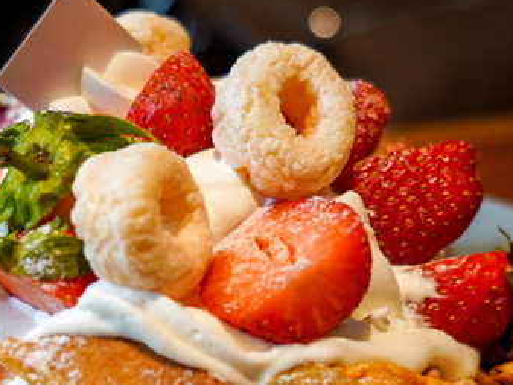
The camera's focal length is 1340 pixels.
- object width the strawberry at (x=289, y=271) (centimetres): 3.1
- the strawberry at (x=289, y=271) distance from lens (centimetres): 23.2
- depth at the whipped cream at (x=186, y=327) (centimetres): 23.5
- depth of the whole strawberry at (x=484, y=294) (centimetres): 25.6
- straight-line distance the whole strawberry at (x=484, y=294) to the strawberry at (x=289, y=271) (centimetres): 4.6
